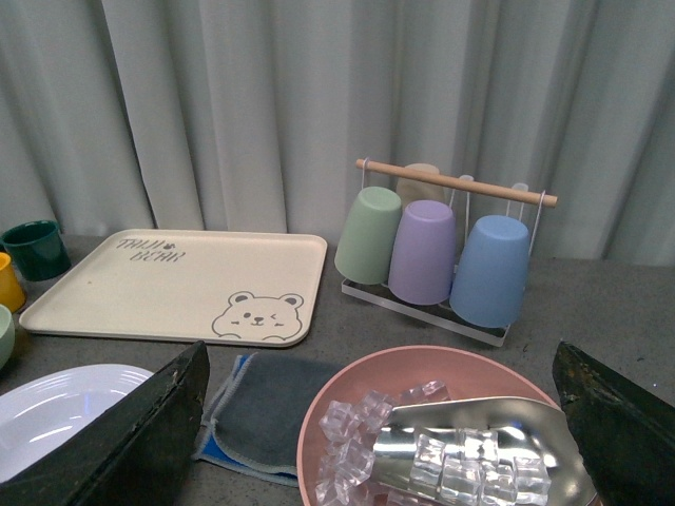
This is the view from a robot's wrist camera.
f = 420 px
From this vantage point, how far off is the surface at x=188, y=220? 73.5 centimetres.
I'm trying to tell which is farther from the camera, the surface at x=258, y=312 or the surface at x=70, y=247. The surface at x=70, y=247.
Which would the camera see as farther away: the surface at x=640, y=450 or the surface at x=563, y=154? The surface at x=563, y=154.
